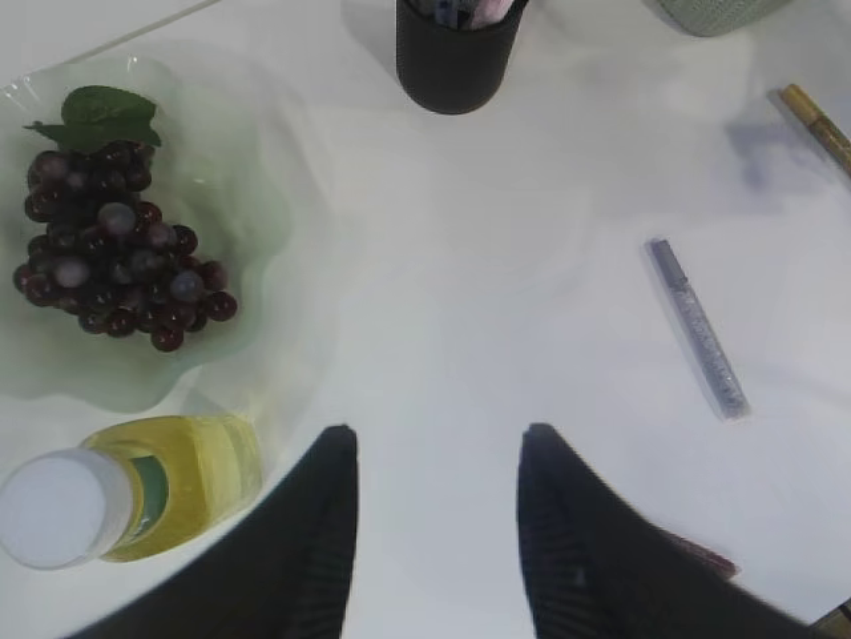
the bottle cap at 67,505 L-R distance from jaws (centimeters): left 12
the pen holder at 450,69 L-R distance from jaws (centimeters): right 1
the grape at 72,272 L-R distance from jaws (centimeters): left 20
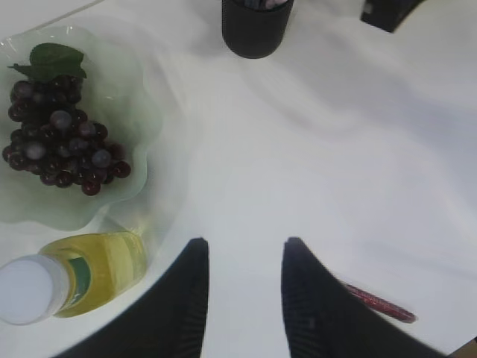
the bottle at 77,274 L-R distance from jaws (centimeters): left 11
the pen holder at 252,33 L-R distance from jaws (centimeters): right 1
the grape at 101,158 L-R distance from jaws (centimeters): left 14
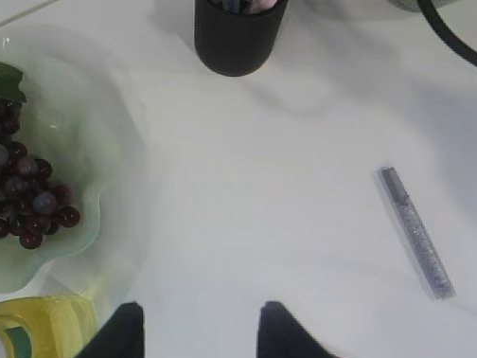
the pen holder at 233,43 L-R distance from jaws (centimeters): right 3
